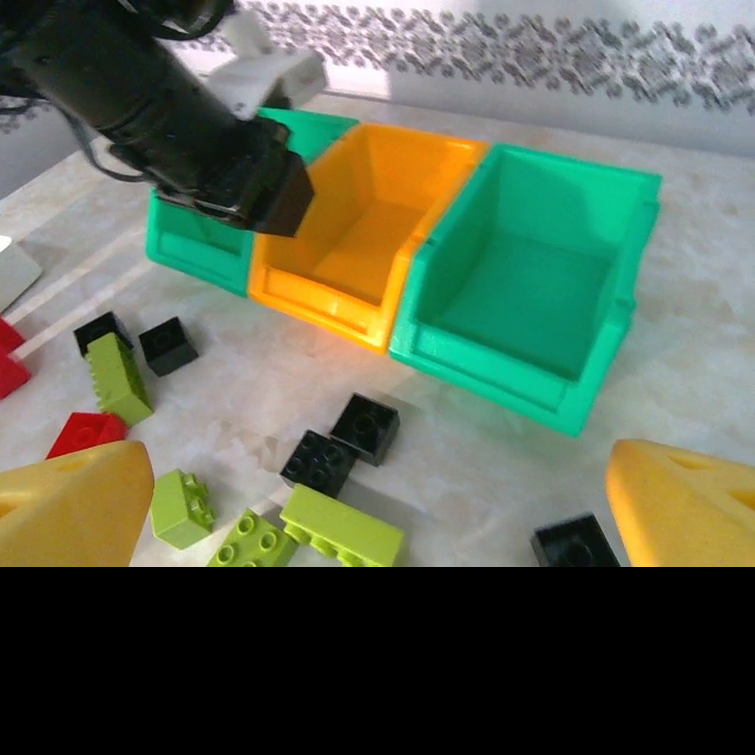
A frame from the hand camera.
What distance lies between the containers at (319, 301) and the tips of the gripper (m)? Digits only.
0.23

